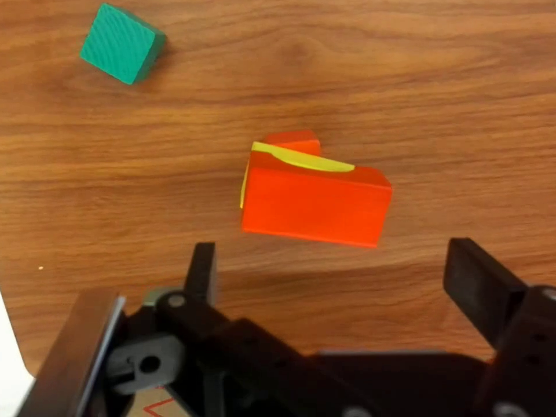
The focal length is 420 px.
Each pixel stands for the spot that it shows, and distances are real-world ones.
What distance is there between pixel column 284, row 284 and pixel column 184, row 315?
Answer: Roughly 19.0 centimetres
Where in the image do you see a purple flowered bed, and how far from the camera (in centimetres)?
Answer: No purple flowered bed visible
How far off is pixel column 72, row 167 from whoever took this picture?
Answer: Roughly 26.0 centimetres
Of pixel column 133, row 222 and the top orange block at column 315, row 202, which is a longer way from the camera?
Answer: Pixel column 133, row 222
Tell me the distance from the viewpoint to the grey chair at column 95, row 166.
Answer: No grey chair visible
